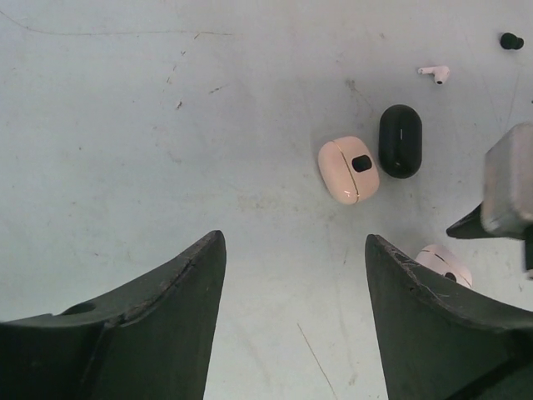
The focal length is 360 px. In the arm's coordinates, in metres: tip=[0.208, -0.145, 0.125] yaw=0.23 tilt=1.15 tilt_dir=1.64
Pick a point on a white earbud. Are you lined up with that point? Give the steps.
White earbud: pixel (439, 71)
Spot straight below the gripper: (239, 262)
Offset right in the image ≈ 0.191 m
Offset up in the image ≈ 0.189 m
Image right, in the arm's axes = (cos(yaw), sin(yaw)) = (cos(0.23), sin(0.23)) = (0.974, 0.228)
Image up, in the arm's axes = (-sin(yaw), cos(yaw)) = (-0.228, 0.974)
Move = offset right × image right + offset up × image up = 0.191 × (0.974, 0.228) + 0.189 × (-0.228, 0.974) = (0.143, 0.228) m
New position = tip + move = (0.208, -0.145) + (0.143, 0.228) = (0.351, 0.083) m
Length of the move = √(0.143² + 0.228²) = 0.269 m
Lined up (within 0.02 m)? 0.269 ≥ 0.02, so no
